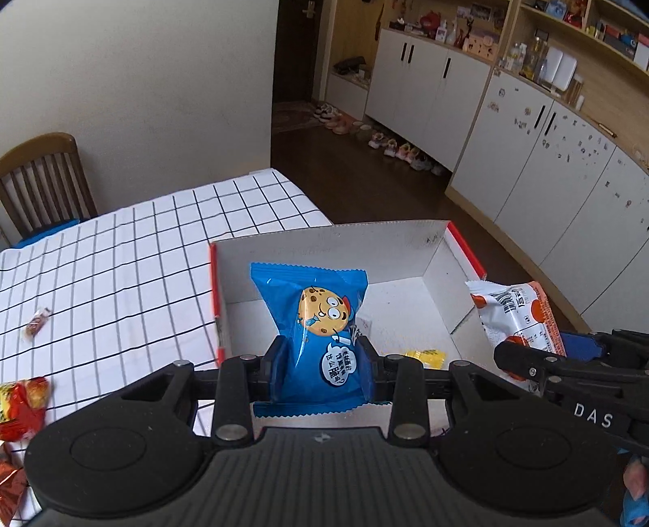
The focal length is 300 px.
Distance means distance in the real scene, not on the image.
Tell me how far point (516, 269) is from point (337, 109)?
2.04 m

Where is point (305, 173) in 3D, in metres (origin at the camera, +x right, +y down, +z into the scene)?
(-0.108, -0.619, 1.883)

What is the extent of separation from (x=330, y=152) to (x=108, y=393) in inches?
83.59

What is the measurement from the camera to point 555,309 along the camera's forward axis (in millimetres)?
1344

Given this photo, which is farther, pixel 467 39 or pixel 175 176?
pixel 467 39

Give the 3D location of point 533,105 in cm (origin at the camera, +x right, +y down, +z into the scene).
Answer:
(109.3, -84.8, 111.0)

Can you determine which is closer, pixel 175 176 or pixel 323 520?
pixel 323 520

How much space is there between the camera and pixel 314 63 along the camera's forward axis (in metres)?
2.43

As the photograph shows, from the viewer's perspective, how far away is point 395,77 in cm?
182.0

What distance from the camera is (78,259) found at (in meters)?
0.36

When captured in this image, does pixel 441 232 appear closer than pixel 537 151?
Yes

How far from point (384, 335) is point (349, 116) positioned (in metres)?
2.51

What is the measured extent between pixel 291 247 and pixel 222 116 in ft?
3.19

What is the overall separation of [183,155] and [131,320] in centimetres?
93.9

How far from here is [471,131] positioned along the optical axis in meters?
1.52

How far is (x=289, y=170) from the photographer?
189.0 cm

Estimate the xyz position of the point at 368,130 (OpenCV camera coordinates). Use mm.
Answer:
(367, -1109, 2228)

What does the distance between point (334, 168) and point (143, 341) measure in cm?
183.4

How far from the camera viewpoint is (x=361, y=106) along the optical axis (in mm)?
2280

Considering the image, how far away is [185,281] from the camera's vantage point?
0.37 m

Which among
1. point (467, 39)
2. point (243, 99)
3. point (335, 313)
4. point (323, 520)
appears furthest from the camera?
point (467, 39)

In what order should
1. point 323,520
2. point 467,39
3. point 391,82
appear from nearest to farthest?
point 323,520
point 467,39
point 391,82

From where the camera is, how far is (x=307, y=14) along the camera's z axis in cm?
201.0
